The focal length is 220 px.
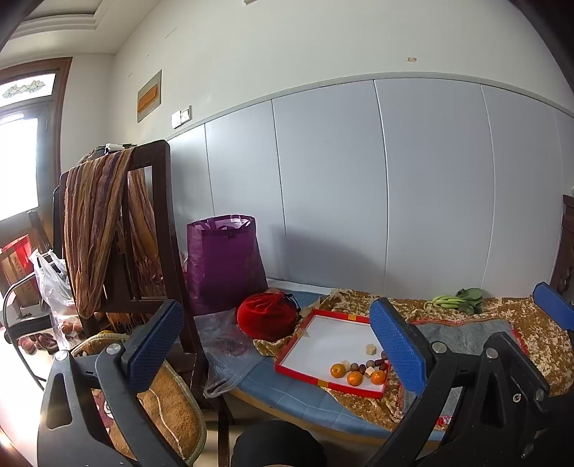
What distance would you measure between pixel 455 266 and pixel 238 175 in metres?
0.911

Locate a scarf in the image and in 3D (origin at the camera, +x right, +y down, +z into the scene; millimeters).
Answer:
[108, 230], at (-379, -13, 393)

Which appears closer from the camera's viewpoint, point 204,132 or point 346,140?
point 346,140

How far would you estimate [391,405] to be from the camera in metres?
0.302

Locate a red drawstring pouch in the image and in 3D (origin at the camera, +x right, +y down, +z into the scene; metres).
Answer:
[267, 316], at (-0.022, 0.216, 0.566)

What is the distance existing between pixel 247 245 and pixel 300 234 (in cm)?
26.0

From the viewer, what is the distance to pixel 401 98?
50.7 centimetres

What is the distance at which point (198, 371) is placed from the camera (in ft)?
1.361

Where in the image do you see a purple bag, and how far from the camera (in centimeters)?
(224,262), 61.5 centimeters

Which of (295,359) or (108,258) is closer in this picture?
(108,258)

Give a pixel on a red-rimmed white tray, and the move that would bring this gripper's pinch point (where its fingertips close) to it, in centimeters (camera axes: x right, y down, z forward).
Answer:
[334, 340], offset (16.0, 25.2, 41.7)

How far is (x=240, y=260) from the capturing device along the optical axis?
25.14 inches

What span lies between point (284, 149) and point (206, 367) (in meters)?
0.743

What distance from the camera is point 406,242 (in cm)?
63.4

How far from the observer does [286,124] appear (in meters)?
0.736

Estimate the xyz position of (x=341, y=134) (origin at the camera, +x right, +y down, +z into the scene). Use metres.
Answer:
(0.216, -0.334, 0.650)

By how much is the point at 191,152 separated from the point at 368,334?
1.112m

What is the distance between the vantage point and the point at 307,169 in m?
0.749

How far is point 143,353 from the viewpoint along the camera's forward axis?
0.217ft

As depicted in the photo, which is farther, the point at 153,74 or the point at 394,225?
the point at 153,74

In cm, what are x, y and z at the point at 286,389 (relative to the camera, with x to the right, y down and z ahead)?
(2.2, 34.1, 40.7)
